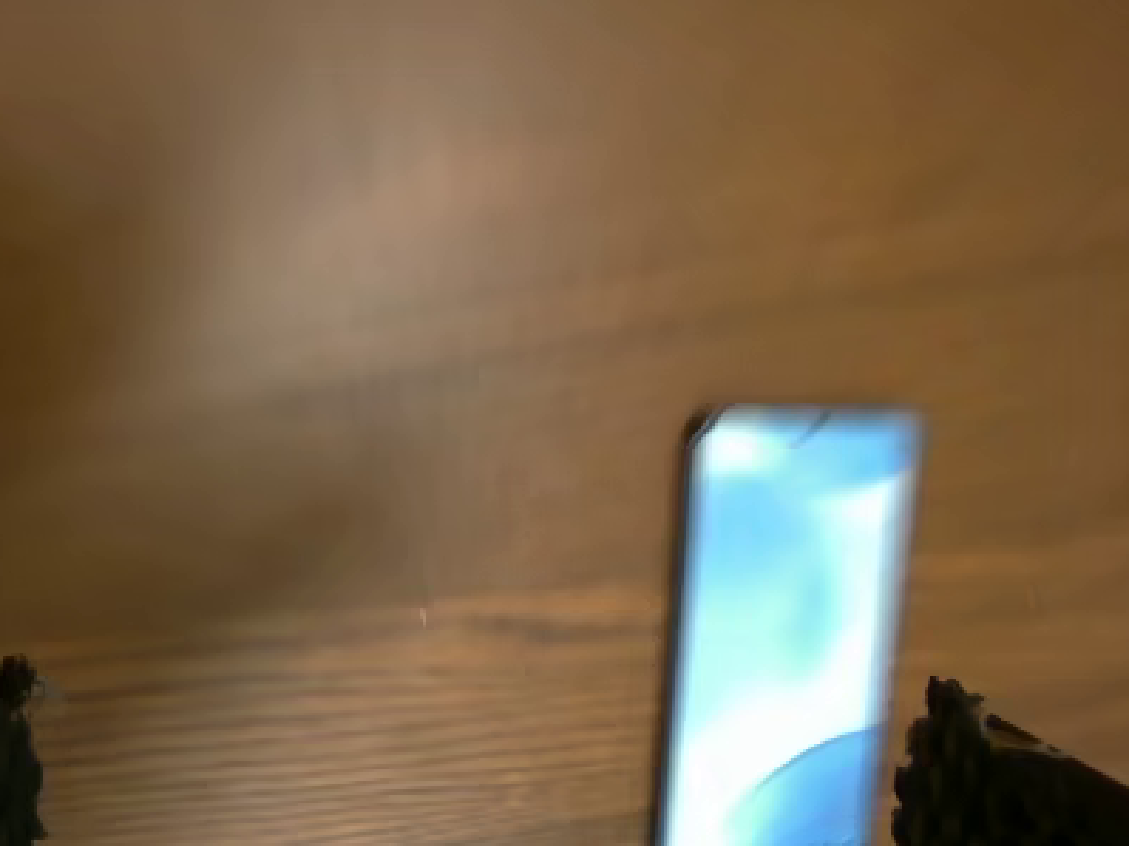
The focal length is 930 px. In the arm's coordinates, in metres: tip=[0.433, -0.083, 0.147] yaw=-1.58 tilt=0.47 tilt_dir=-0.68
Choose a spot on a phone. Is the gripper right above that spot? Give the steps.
Phone: pixel (798, 472)
Going straight down, the gripper lands at: (299, 488)
Error right in the picture ≈ 0.148 m
Error up in the picture ≈ 0.000 m
Picture right, in the arm's axes = (cos(yaw), sin(yaw)) = (cos(-1.58), sin(-1.58)) = (-0.009, -1.000)
Picture up, in the arm's axes = (-sin(yaw), cos(yaw)) = (1.000, -0.009)
Move = error right · picture right + error up · picture up = 0.148 · (-0.009, -1.000) + 0.000 · (1.000, -0.009) = (-0.001, -0.148) m
New position = tip + move = (0.433, -0.083) + (-0.001, -0.148) = (0.432, -0.231) m
Distance to move = √((-0.001)² + (-0.148)²) = 0.148 m
Lined up (within 0.02 m)? 0.148 ≥ 0.02, so no
